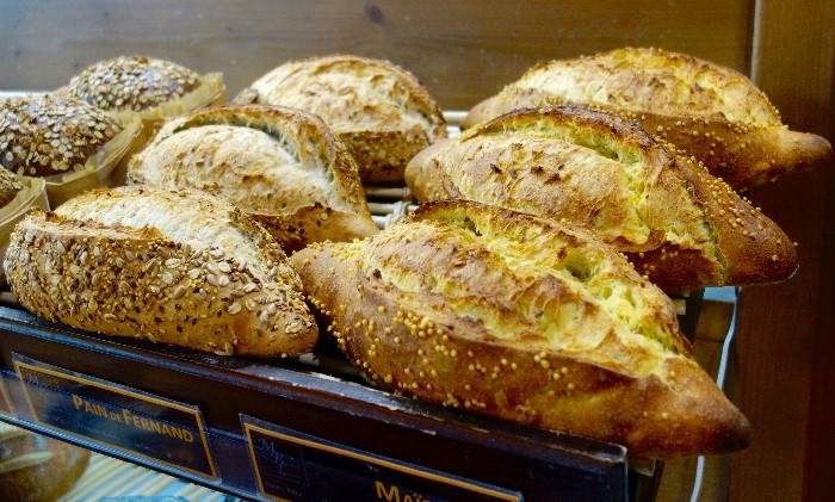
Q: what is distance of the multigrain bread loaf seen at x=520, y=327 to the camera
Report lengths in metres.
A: Maybe 0.538 m.
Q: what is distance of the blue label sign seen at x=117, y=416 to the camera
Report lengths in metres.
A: Maybe 0.635 m.
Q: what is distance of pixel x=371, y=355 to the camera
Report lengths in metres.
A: Maybe 0.575 m.
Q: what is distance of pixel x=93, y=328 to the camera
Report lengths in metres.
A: Maybe 0.627 m.
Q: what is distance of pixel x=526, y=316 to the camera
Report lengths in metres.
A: Maybe 0.543 m.
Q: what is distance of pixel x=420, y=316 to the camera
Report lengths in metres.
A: Maybe 0.553 m.
